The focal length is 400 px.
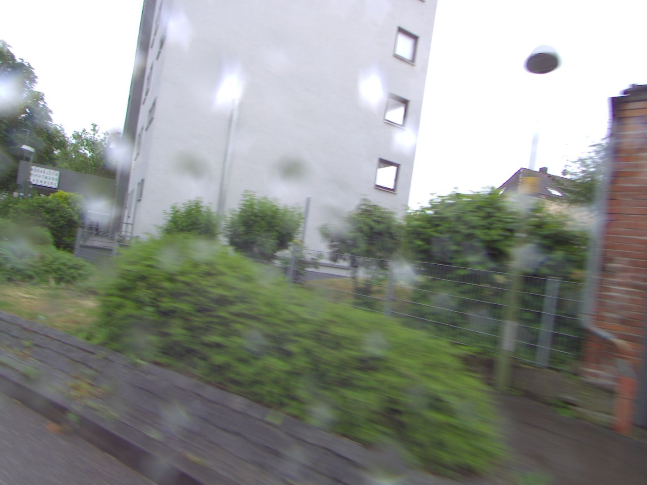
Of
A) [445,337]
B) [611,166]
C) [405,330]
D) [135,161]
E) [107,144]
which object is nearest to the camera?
[611,166]

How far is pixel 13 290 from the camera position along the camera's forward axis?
5673mm

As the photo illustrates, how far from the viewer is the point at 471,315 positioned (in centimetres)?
603

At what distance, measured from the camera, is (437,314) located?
6.17 meters

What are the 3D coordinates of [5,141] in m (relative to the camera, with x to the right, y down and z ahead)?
(-27.90, -8.52, 34.07)

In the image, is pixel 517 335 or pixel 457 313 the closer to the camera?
pixel 517 335

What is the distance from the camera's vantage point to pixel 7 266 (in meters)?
6.75

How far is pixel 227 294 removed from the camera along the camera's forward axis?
3.42m

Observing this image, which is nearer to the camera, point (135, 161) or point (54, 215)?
point (54, 215)

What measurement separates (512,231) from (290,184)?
10.2 m

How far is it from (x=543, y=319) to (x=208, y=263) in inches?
178

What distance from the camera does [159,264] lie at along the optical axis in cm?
382

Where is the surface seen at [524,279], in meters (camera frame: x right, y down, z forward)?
(2.76, 0.49, 5.61)

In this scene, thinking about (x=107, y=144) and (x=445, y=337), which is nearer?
(x=445, y=337)

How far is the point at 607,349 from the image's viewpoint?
4494 millimetres

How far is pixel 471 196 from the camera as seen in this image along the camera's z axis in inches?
258

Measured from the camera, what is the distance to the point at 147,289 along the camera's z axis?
3.68 m

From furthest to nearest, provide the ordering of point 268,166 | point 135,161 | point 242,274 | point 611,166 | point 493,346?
point 135,161, point 268,166, point 493,346, point 611,166, point 242,274

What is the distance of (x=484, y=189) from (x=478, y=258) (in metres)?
1.49

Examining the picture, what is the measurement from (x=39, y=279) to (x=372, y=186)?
12.8 metres

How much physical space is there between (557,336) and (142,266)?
5.20 meters

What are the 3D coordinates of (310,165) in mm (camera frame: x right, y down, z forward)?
(-519, -2877, 15505)

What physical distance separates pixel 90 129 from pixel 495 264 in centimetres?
5979
